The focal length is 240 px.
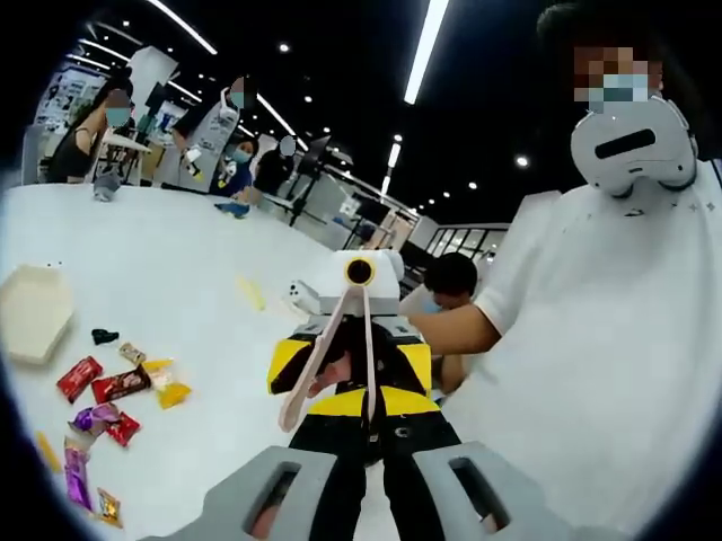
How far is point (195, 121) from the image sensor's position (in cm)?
87.4

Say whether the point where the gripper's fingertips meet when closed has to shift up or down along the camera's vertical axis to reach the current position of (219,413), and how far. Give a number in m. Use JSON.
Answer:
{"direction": "down", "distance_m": 0.132}

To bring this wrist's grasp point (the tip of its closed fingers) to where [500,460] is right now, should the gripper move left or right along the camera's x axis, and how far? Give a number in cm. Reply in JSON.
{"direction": "right", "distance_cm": 3.9}

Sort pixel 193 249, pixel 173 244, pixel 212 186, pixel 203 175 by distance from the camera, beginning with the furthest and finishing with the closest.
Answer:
pixel 212 186, pixel 203 175, pixel 193 249, pixel 173 244

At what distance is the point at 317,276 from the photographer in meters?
1.014

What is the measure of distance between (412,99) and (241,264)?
2.501 m

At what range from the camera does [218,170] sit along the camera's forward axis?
1.242 meters

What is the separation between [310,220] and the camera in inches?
211.01

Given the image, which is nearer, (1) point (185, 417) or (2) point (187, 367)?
(1) point (185, 417)

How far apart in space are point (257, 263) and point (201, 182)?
917 mm

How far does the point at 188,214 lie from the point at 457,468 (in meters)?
1.113

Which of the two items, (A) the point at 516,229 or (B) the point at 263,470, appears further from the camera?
(A) the point at 516,229

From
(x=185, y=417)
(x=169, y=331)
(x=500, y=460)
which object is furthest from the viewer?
(x=169, y=331)

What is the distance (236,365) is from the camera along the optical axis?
338 mm

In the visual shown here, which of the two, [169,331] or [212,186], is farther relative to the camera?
[212,186]

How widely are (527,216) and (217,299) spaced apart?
3024mm

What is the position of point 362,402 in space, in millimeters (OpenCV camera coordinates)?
(-2, 52, 89)

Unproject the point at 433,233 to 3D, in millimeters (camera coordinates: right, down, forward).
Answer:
(1710, -1115, 5952)

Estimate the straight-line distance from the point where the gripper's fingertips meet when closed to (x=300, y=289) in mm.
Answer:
600

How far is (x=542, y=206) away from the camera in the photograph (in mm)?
2120

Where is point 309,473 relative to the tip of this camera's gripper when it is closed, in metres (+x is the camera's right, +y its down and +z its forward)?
(-0.012, -0.001, -0.080)

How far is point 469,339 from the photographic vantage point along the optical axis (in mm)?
385

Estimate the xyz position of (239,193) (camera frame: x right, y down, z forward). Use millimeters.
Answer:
(-951, -623, 1521)

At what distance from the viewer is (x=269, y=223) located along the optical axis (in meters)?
1.430

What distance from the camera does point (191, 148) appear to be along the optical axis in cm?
91.4

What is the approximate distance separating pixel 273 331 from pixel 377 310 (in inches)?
13.90

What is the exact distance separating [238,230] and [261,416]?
916 millimetres
